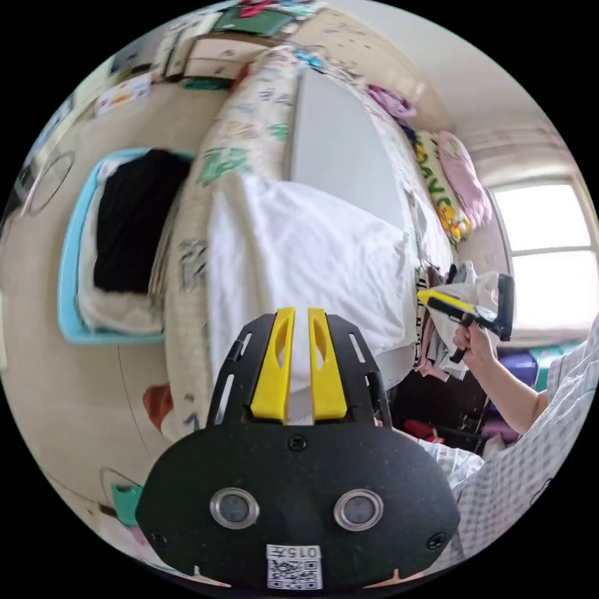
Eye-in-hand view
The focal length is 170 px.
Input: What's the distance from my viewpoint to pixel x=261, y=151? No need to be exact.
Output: 25 cm
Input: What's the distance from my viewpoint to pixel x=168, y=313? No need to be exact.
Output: 20 cm
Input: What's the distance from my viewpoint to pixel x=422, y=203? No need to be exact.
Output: 60 cm
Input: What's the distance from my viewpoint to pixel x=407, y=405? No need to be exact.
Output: 112 cm
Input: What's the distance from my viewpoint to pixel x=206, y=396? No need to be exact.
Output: 19 cm
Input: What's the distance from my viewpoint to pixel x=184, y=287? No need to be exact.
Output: 20 cm
